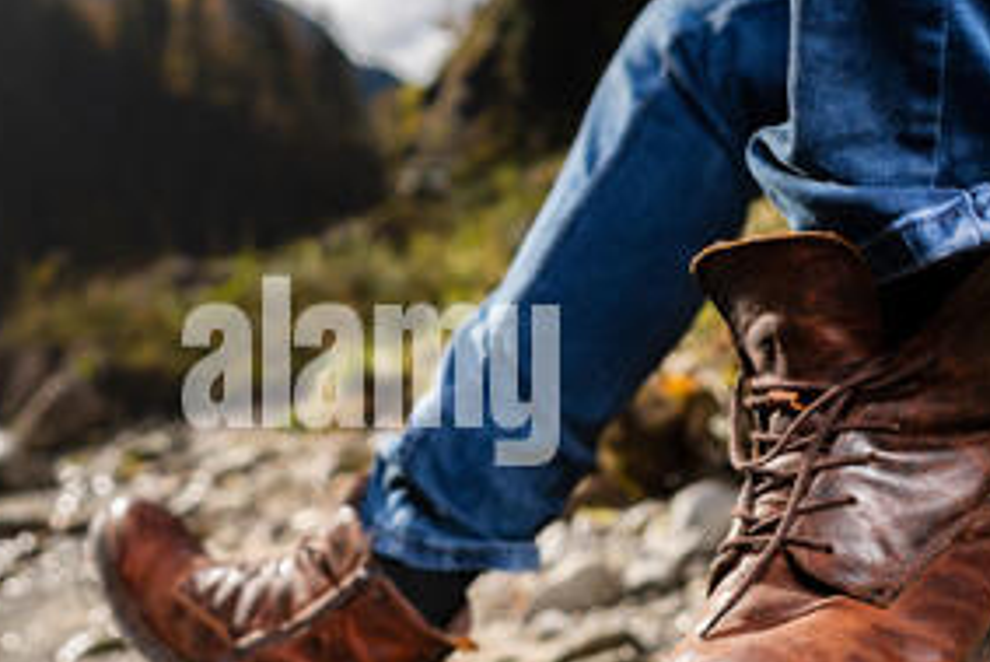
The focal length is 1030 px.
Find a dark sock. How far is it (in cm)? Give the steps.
Pixel: (921, 295)
Opposite edges: (886, 323), (977, 257)
Span in the image = sqrt((977 - 886)^2 + (323 - 257)^2) = 112 px
Physical span ≈ 5.2 cm
Depth = focal length * physical span / span in the image = 1030 * 5.2 / 112 = 47.8 cm
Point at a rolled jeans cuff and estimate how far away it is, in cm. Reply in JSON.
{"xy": [981, 222], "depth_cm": 43.2}
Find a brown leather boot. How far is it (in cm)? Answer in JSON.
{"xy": [844, 558], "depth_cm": 47.1}
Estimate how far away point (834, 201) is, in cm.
45.1
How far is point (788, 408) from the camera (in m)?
0.507
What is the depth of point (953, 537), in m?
0.470
